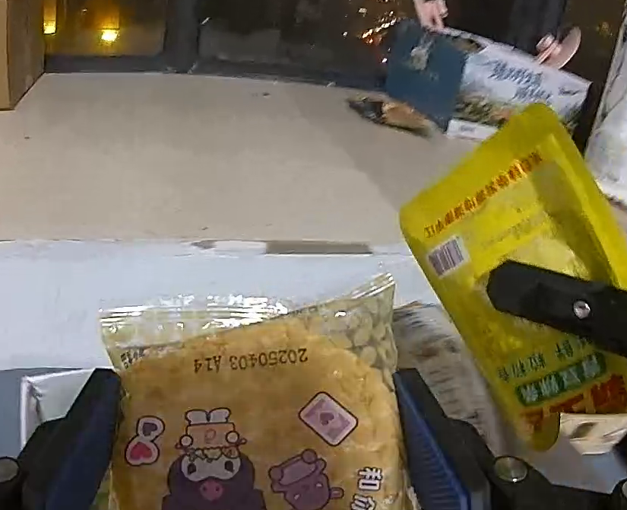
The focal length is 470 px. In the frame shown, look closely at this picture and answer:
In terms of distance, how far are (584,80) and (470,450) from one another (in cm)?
88.6

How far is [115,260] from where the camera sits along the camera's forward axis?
0.31 m

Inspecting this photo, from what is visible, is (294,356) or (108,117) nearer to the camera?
(294,356)

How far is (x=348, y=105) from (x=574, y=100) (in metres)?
0.43

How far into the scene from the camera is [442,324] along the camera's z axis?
278 mm

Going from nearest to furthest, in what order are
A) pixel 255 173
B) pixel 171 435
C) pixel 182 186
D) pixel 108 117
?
pixel 171 435, pixel 182 186, pixel 255 173, pixel 108 117

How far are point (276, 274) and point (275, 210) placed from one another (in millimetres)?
60

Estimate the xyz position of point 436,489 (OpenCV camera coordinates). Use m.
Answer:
(0.026, 0.047, 0.084)

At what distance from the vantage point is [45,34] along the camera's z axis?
649mm

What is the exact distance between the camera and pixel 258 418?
0.10 m

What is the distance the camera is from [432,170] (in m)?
0.56

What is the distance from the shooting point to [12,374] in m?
0.33

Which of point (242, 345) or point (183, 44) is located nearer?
point (242, 345)

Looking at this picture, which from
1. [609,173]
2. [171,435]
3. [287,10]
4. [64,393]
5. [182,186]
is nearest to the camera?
[171,435]

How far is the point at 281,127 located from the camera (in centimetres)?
58.1

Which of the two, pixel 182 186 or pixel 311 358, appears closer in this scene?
pixel 311 358

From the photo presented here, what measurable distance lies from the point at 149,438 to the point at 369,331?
0.06 metres

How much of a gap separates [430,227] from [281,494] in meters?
0.13

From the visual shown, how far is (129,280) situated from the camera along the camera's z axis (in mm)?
327

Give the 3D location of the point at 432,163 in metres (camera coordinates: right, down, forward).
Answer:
(0.153, -0.116, 0.577)

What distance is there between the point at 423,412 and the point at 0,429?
13.48 inches

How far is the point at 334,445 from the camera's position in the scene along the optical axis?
0.328 feet

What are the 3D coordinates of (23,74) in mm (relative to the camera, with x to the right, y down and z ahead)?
(-405, -260, 535)
